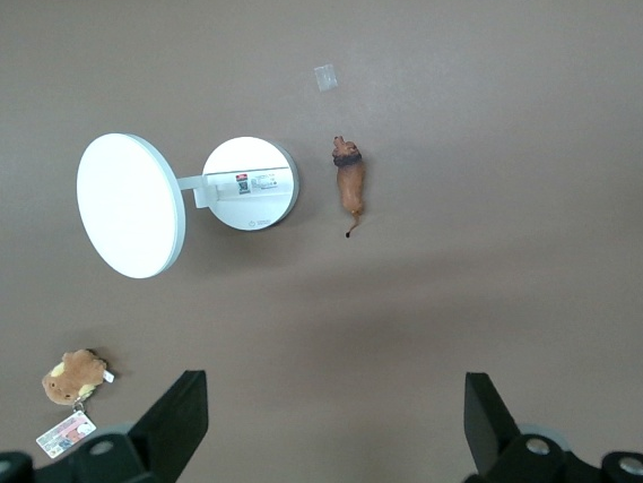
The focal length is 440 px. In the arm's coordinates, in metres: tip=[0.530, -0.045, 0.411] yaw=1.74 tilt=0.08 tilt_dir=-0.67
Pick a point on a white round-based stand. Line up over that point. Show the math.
White round-based stand: at (251, 181)
Going straight down, the gripper lands at: (377, 218)
Offset right in the picture ≈ -0.157 m
Offset up in the picture ≈ 0.053 m
Picture right, in the arm's axes = (cos(yaw), sin(yaw)) = (cos(1.74), sin(1.74)) = (-0.168, 0.986)
Picture up, in the arm's axes = (-sin(yaw), cos(yaw)) = (-0.986, -0.168)
Move = offset right × picture right + offset up × picture up = -0.157 × (-0.168, 0.986) + 0.053 × (-0.986, -0.168) = (-0.026, -0.164) m
Goal = tip + move = (0.530, -0.045) + (-0.026, -0.164) = (0.504, -0.209) m
Distance to move = √((-0.026)² + (-0.164)²) = 0.166 m
Lined up to begin with (within 0.02 m)? 0.166 ≥ 0.02, so no
